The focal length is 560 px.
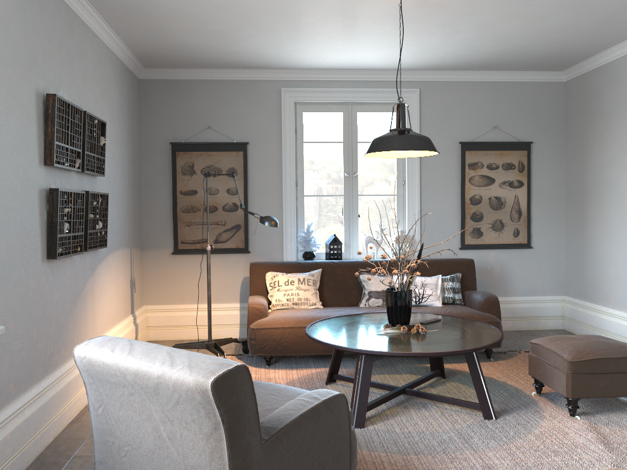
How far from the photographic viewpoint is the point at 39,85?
315 cm

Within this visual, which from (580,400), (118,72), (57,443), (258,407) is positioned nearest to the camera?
(258,407)

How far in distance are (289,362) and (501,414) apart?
1860mm

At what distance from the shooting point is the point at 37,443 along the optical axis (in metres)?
2.98

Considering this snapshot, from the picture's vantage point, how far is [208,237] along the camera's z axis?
4.67 meters

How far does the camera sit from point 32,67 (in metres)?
3.06

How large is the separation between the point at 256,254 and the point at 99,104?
2.18 m

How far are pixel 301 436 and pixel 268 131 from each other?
4117 millimetres

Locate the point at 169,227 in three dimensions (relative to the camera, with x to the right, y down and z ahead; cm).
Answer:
(-147, -7, 570)

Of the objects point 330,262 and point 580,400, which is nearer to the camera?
point 580,400

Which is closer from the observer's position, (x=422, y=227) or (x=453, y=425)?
(x=453, y=425)

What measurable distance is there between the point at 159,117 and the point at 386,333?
339 centimetres

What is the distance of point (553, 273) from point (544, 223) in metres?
0.55

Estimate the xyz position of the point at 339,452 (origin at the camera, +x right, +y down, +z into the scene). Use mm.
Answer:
(105, 880, 2269)

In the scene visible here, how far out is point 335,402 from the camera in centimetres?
225

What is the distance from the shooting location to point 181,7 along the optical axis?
392cm

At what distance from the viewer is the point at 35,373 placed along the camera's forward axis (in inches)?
121

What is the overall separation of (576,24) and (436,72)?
160 cm

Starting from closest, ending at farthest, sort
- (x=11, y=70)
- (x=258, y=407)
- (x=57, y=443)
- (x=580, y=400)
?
(x=258, y=407) < (x=11, y=70) < (x=57, y=443) < (x=580, y=400)

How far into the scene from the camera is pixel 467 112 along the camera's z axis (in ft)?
19.4

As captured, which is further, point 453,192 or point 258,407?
point 453,192

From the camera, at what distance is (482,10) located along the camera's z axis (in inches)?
160

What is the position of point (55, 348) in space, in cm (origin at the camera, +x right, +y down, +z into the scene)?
(-155, 68, 335)
